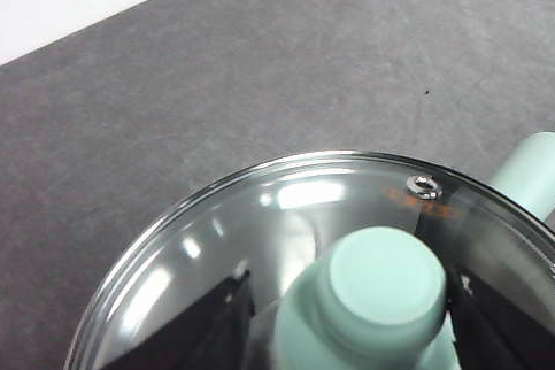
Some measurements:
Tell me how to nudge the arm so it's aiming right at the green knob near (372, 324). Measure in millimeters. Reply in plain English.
Shift 4 millimetres to the right and 1 millimetre down.
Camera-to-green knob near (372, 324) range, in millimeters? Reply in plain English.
Looks like 110 millimetres.
